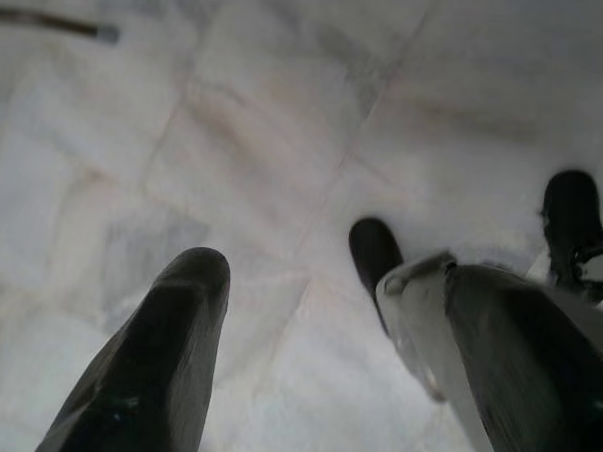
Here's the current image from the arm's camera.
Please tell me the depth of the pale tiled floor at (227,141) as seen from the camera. Close to 0.650 m.
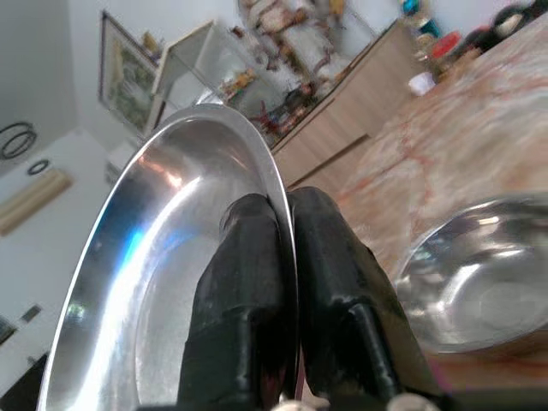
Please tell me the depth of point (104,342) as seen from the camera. Close to 0.195 m.
